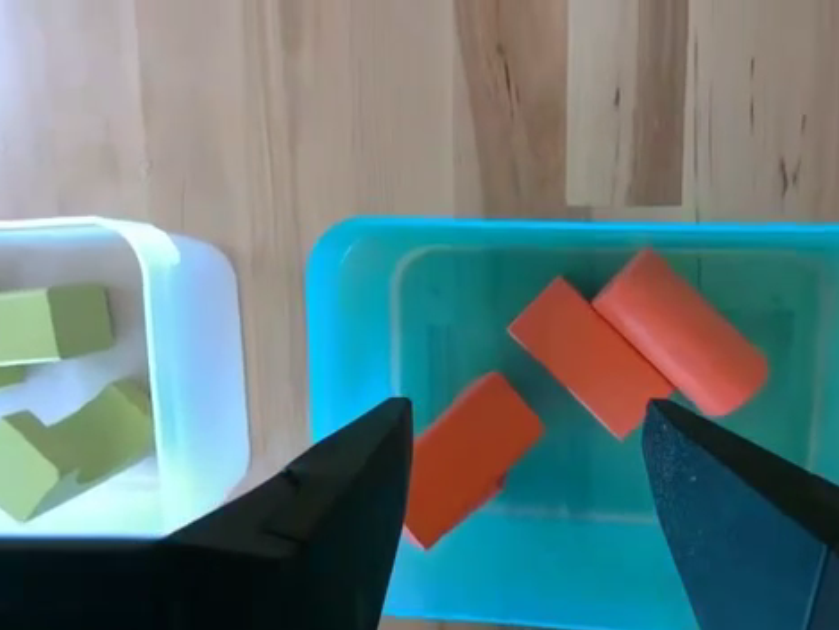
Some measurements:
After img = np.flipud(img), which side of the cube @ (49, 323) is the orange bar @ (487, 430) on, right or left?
right
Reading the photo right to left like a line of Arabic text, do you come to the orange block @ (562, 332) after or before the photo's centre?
before
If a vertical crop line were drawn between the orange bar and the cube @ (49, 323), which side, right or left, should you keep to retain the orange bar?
right
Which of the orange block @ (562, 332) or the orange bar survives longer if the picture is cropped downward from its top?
the orange bar
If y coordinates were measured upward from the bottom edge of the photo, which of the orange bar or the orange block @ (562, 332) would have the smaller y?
the orange bar
